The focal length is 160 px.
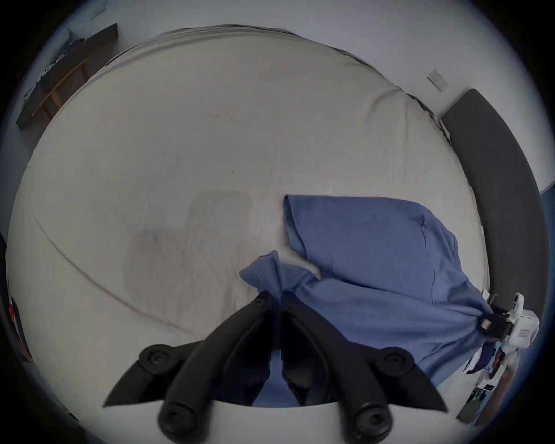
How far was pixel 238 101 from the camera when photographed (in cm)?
18.4

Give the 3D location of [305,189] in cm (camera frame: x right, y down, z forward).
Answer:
(2.8, -3.4, 16.3)

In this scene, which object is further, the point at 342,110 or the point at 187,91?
the point at 342,110

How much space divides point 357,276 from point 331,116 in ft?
0.771

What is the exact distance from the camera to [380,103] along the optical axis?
31.2 cm

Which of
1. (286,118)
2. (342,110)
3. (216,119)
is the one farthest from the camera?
(342,110)

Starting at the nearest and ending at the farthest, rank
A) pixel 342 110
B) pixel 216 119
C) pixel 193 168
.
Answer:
pixel 193 168, pixel 216 119, pixel 342 110

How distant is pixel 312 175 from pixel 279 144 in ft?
0.169

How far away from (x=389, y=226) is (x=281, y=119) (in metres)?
0.192

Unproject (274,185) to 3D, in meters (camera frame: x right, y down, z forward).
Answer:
(-0.003, -0.036, 0.156)

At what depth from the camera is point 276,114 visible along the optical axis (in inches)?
7.47

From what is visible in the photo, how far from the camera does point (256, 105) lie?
187 mm

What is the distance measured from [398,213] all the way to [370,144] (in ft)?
0.406

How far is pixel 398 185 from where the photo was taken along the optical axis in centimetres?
21.0

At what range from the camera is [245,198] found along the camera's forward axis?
5.80 inches

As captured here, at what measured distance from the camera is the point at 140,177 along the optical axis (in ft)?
0.443

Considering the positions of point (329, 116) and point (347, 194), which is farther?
point (329, 116)

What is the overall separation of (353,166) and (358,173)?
0.040ft

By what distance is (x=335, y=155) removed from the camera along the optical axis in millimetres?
190

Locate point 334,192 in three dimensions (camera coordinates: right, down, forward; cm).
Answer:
(6.2, -3.3, 17.1)

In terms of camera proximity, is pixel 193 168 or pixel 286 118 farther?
pixel 286 118

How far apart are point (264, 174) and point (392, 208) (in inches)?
6.55

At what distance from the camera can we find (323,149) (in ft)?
0.616
